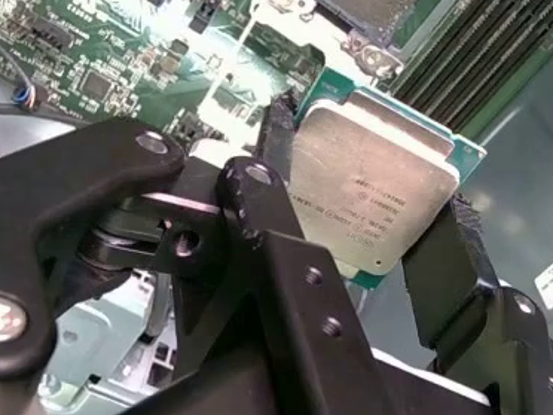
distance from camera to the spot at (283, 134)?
13.4 centimetres
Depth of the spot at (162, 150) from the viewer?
10.7 centimetres
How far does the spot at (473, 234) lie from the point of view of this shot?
14.0 centimetres
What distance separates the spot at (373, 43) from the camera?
25.8 centimetres
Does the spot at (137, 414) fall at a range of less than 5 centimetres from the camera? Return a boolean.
false
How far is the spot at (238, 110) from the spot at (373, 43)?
7.1 centimetres
